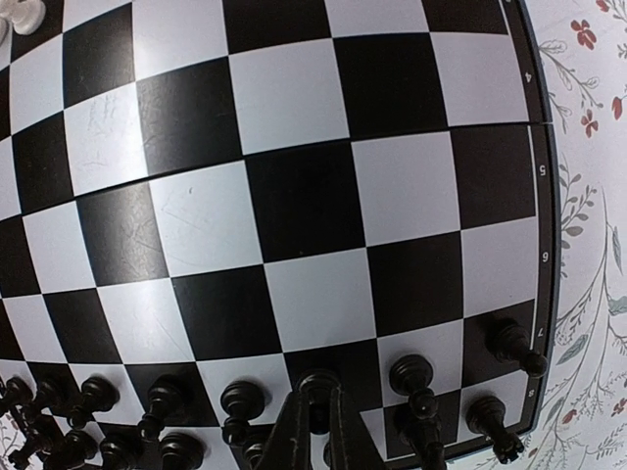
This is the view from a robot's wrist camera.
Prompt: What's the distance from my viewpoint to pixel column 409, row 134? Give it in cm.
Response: 9.5 cm

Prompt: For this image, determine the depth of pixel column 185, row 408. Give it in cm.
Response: 10.8 cm

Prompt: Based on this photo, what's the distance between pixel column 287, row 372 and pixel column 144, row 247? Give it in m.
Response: 0.064 m

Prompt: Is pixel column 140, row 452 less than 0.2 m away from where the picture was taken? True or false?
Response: True

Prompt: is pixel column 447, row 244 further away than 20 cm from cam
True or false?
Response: False

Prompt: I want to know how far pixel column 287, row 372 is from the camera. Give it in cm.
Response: 10.8 cm

